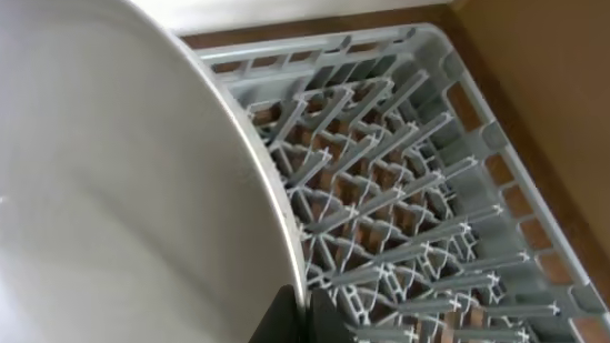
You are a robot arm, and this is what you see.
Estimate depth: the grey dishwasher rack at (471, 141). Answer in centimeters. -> 43.0 cm
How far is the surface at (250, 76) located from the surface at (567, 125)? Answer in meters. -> 0.518 m
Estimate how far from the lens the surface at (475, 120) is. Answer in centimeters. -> 43.3 cm
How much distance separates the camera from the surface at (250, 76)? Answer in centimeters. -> 35.0 cm
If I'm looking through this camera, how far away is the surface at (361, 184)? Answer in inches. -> 15.8 in
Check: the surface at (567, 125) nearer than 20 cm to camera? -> No
